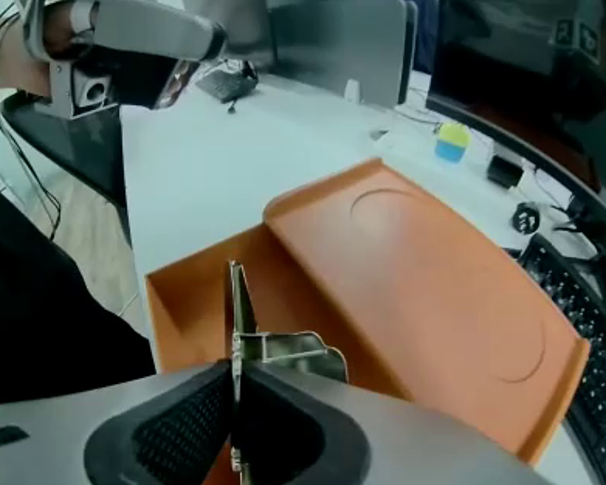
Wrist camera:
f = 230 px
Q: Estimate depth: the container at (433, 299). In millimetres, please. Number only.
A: 156
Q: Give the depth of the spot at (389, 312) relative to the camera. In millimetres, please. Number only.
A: 150
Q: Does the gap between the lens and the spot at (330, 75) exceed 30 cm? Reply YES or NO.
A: YES
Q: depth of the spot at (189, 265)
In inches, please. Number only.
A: 7.2
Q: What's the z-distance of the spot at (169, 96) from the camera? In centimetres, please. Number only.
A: 17.0
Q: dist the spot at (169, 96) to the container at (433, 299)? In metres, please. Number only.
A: 0.266
